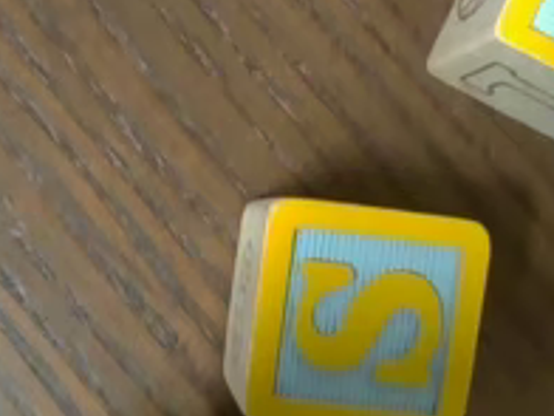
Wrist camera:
**Estimate the camera's range to the surface at column 405, row 191. Reply in plain English.**
About 15.3 cm.

**What is the distance between the surface at column 357, row 341 and the surface at column 91, row 332, measured point to point? Reply in plain English.**
4.7 cm or so.

**If you measured from the camera, would the surface at column 487, row 383 or the surface at column 357, row 341 be closer? Reply in plain English.**
The surface at column 357, row 341 is nearer.

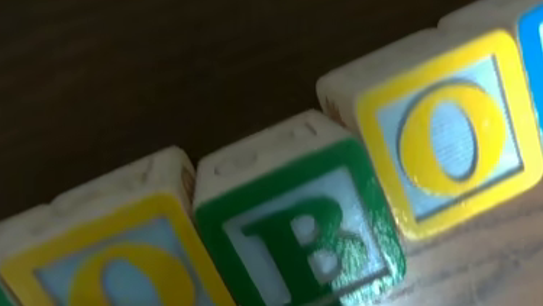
**Estimate the camera's range to the surface at column 272, row 200. Reply in plain English.**
About 7.6 cm.

**What is the distance between the surface at column 354, row 23 and the surface at column 482, row 38, measured point to point? Reply in plain English.**
3.2 cm or so.

**If you measured from the camera, would the surface at column 482, row 38 or the surface at column 354, row 23 be closer? Reply in plain English.**
The surface at column 482, row 38 is nearer.

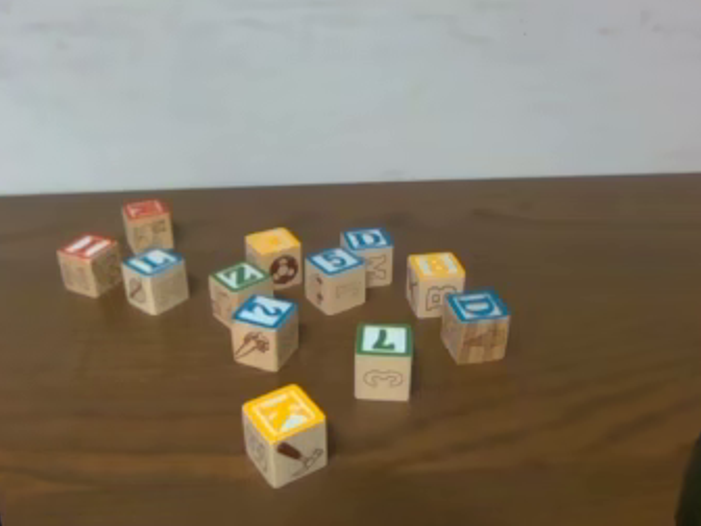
**Estimate the camera's range to the surface at column 645, row 1. Reply in plain English.**
About 57.8 cm.

**What is the distance between the surface at column 109, row 209 and the surface at column 541, row 172, measured point to point? Reply in plain English.**
39.2 cm or so.

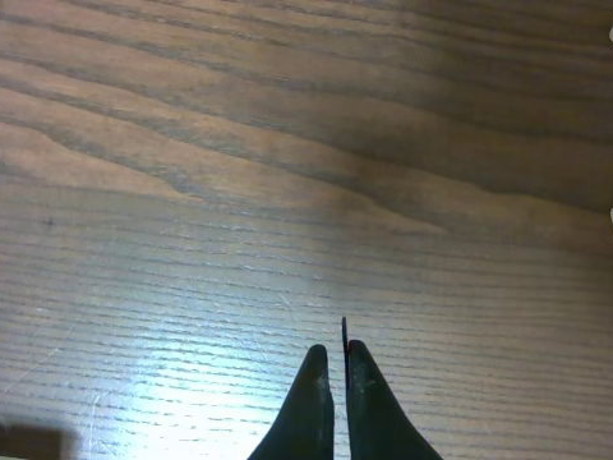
**Estimate the camera's range to the surface at column 387, row 99. Reply in plain English.**
About 17.1 cm.

**What is the distance between the surface at column 10, row 161 and the surface at column 497, row 104, measured point to point? Reply in plain English.**
20.2 cm or so.

